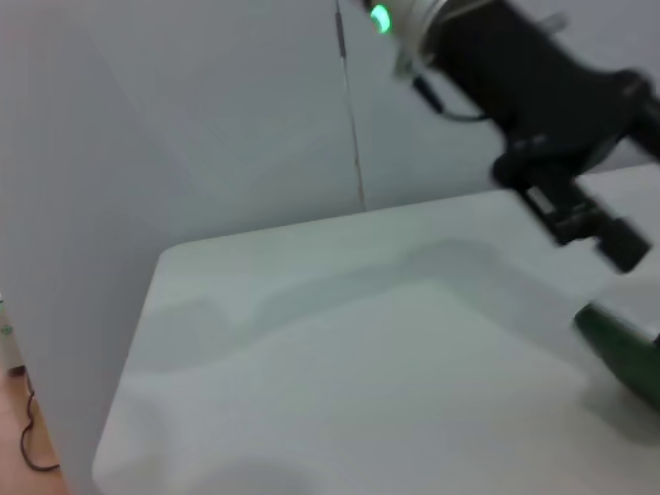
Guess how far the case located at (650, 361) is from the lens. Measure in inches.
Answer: approx. 16.3 in
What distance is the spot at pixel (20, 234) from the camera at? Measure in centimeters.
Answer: approx. 75.0 cm
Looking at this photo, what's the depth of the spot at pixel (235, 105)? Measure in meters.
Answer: approx. 0.733 m
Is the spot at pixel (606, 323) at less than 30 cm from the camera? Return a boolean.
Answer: false
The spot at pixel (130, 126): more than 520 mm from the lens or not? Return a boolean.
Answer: true
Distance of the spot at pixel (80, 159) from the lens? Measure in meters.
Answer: approx. 0.730 m
